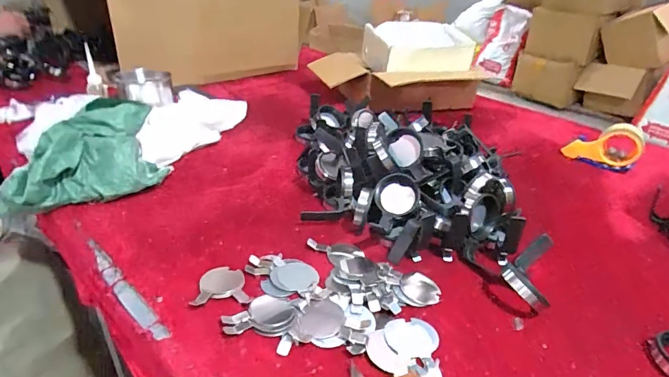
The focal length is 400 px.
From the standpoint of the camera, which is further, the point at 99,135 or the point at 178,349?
the point at 99,135

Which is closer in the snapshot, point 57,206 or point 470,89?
point 57,206

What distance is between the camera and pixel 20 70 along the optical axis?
52.72 inches

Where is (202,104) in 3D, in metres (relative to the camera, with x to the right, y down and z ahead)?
(-0.374, -0.237, 1.141)

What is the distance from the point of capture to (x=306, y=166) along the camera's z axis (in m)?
0.834

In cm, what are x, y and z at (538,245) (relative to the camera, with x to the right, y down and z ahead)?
(30.2, 8.5, 59.6)

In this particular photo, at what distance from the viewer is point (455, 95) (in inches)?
47.86

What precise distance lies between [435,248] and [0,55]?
1478 mm

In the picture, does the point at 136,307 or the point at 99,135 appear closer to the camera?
the point at 136,307

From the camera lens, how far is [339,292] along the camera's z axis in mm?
533

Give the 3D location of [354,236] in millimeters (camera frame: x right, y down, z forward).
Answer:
(33, 79, 660)

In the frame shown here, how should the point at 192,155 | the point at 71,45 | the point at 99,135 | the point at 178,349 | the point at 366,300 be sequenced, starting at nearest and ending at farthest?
1. the point at 178,349
2. the point at 366,300
3. the point at 99,135
4. the point at 192,155
5. the point at 71,45

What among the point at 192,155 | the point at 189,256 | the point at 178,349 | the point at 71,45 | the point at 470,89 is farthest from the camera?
the point at 71,45

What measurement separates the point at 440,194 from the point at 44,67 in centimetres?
137.7

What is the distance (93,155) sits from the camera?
0.699 metres

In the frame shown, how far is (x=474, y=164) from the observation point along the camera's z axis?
2.367ft

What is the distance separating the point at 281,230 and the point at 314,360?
0.256 metres

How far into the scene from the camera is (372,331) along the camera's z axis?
0.481m

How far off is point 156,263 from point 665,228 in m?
0.878

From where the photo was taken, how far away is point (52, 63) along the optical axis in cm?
137.2

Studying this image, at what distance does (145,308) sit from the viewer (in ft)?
1.637

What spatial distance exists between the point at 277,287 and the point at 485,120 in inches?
34.78

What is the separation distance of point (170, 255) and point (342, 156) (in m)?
0.389
